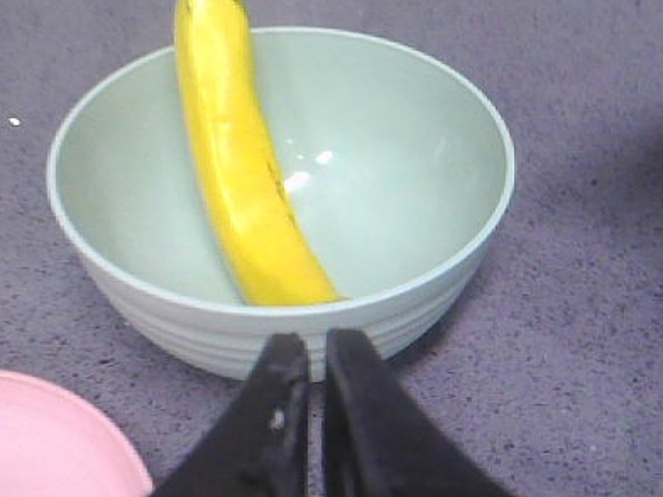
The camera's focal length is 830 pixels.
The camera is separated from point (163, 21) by 60.9 cm.
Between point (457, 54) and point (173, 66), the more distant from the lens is point (457, 54).
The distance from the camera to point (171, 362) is 38.2 cm.
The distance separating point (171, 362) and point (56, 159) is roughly 10.7 cm.
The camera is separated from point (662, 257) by 44.6 cm.
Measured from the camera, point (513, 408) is 37.2 cm away.
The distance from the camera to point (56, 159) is 33.3 cm.
